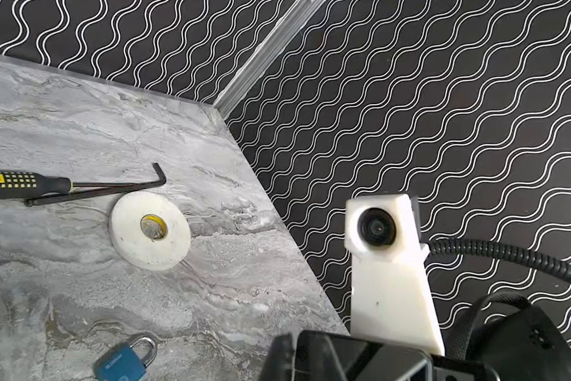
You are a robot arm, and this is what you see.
Name the horizontal side of the blue padlock, as seen in the picture, where the gripper is. Answer in JSON. Answer: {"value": "right"}
is the robot's gripper to the right of the white tape roll? Answer in JSON. Answer: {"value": true}
vertically in the picture, does the blue padlock go down or up to reach the white tape roll? Answer in JSON. Answer: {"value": "up"}
Would the gripper's fingertips stop short of the white tape roll on a forward move of 10 centimeters? Answer in JSON. Answer: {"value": true}
